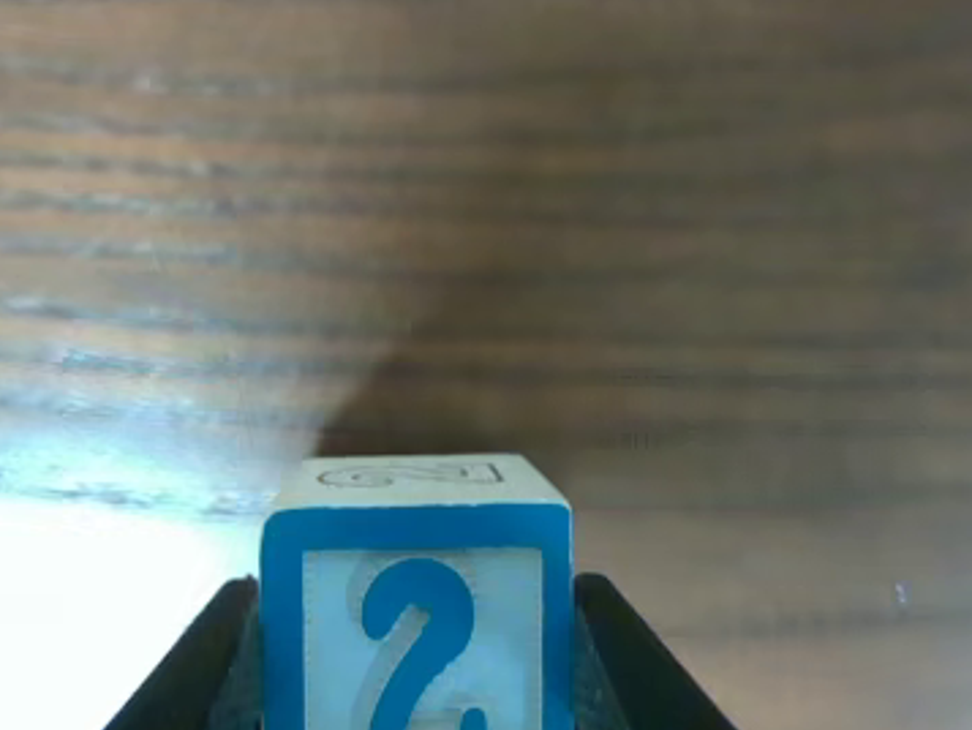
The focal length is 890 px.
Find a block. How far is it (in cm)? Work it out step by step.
Pixel: (415, 543)
Opposite edges: (262, 636), (570, 630)
Size in pixels = √((570 - 262)² + (636 - 630)²) = 308 px
Actual size ≈ 2.8 cm
Depth = focal length · actual size / size in pixels = 890 · 2.8 / 308 = 8.1 cm
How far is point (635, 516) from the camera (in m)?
0.118
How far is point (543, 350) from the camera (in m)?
0.115
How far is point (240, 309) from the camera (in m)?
0.115
